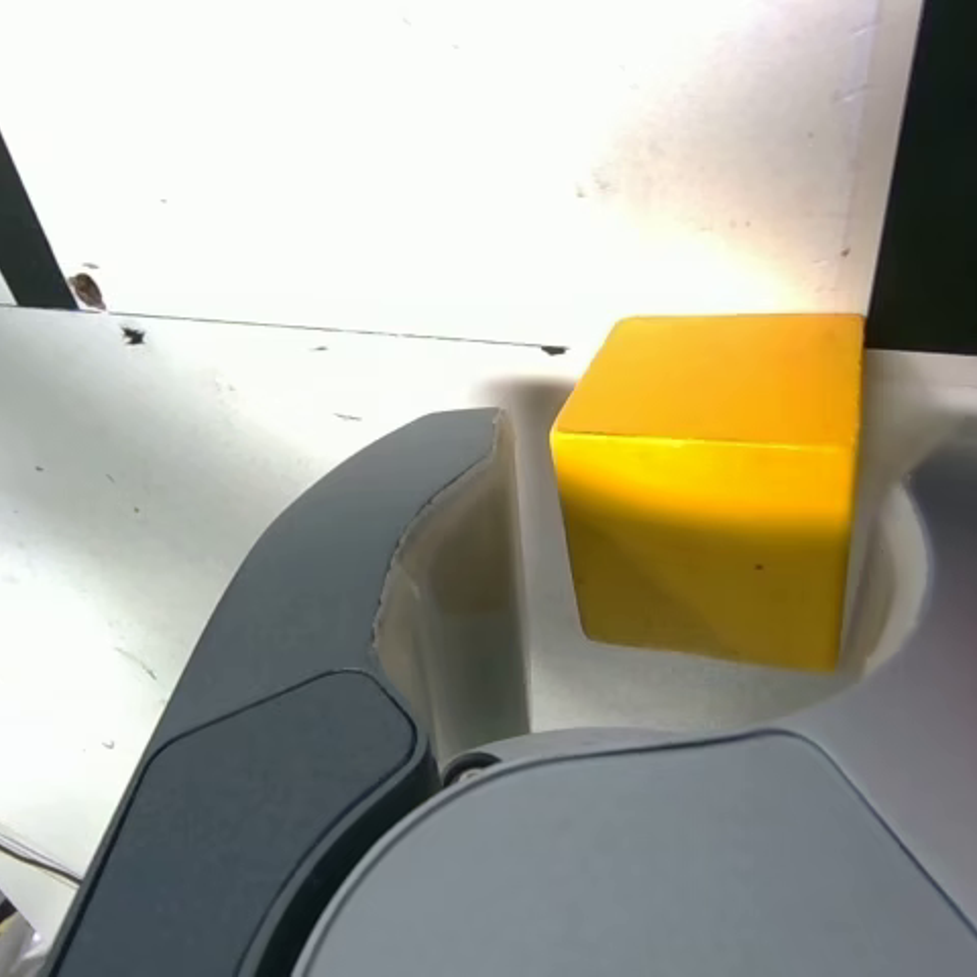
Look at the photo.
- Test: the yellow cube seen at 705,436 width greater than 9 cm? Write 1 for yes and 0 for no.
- 0
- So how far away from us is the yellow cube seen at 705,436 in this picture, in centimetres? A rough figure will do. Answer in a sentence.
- The camera is separated from the yellow cube seen at 705,436 by 10 cm.
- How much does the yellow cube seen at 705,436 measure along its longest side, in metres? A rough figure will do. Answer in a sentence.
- Measured along its longest side, the yellow cube seen at 705,436 is about 0.05 m.
